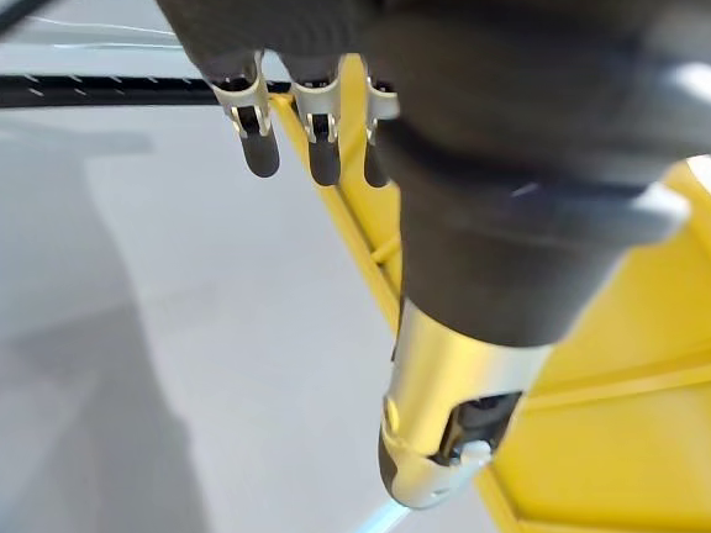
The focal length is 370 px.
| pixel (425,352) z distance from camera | 3.1in |
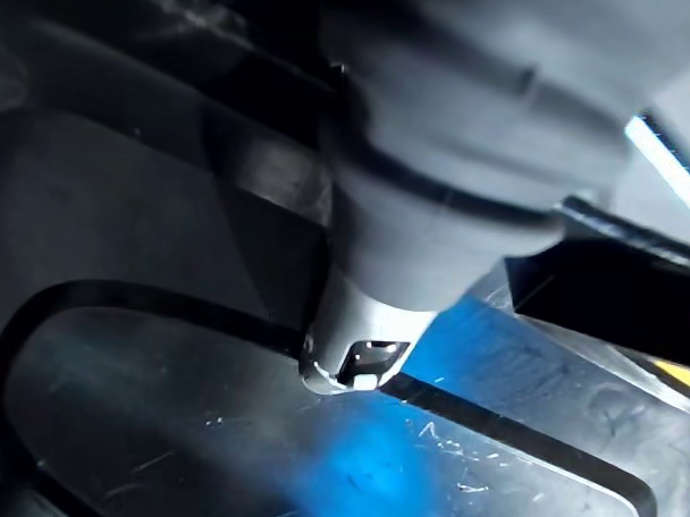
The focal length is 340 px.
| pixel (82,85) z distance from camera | 5.4in |
